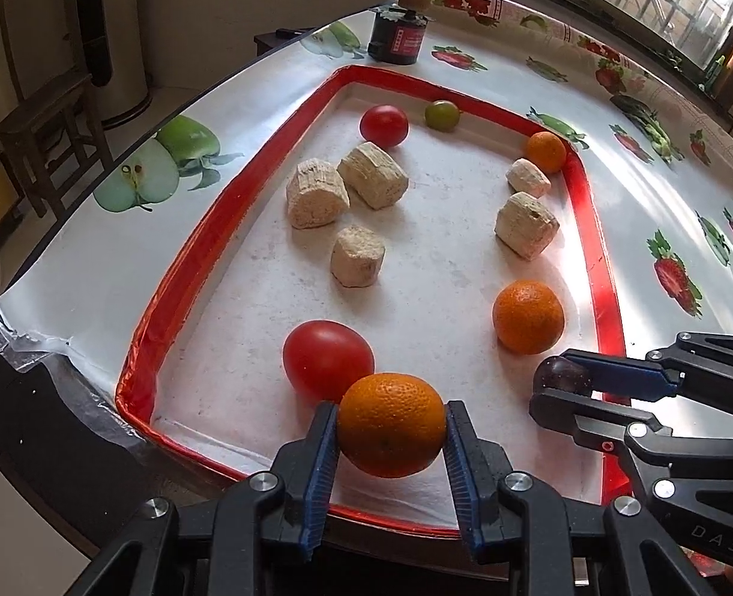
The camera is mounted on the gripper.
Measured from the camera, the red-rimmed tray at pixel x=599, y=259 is nineteen centimetres away.
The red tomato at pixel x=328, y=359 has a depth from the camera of twelve centimetres.
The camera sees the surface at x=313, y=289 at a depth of seventeen centimetres.
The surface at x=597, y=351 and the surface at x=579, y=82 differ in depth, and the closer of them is the surface at x=597, y=351.
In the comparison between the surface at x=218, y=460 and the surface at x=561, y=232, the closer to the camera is the surface at x=218, y=460.
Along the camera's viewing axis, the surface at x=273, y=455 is thirteen centimetres out.
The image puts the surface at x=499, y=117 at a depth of twenty-seven centimetres.
